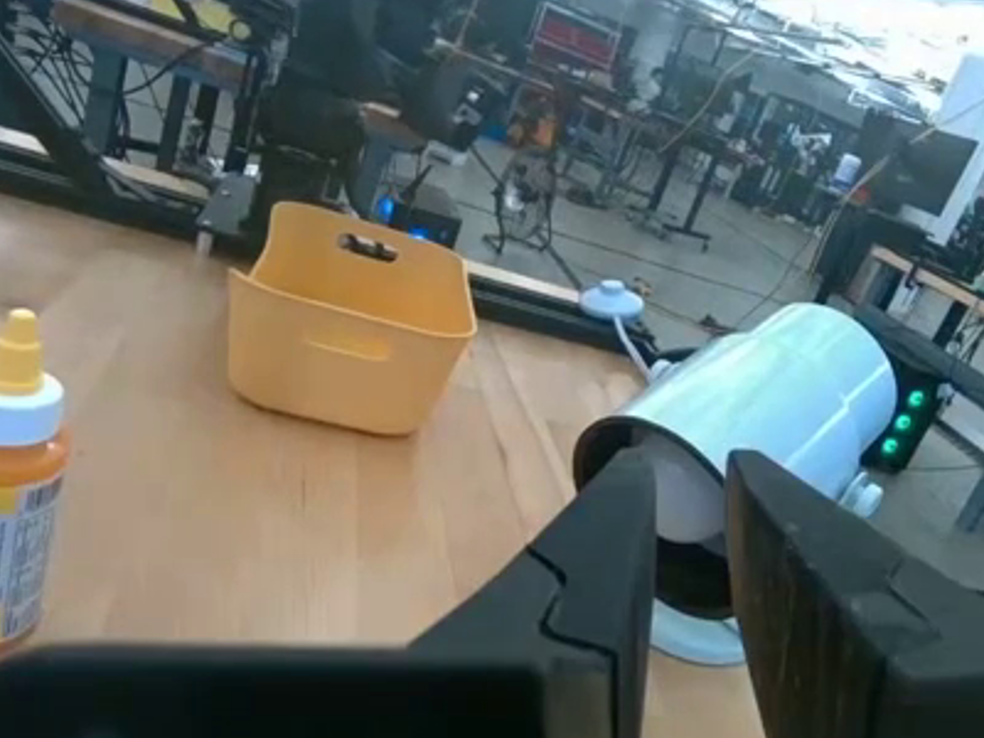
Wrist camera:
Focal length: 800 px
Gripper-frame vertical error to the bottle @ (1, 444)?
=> Shift 4.7 cm down.
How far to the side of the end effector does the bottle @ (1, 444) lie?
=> 18.7 cm to the left.
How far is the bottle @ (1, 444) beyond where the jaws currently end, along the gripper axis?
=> The bottle @ (1, 444): 11.4 cm.
